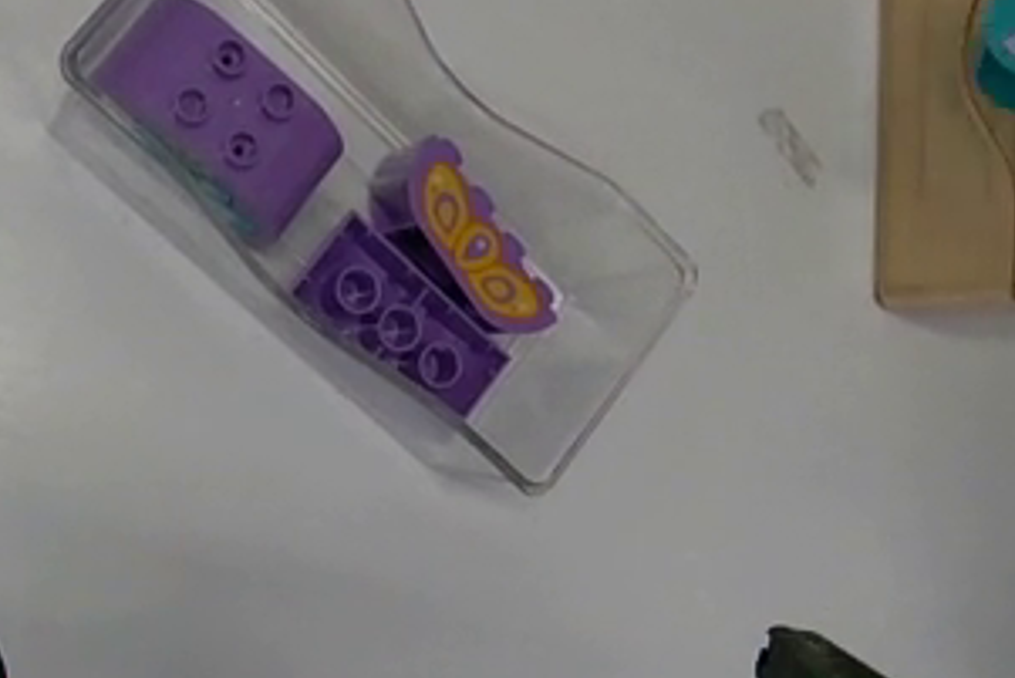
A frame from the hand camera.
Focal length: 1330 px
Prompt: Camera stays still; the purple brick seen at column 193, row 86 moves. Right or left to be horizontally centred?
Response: Right.

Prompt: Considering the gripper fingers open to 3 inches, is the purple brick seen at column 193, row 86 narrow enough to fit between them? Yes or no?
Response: Yes.

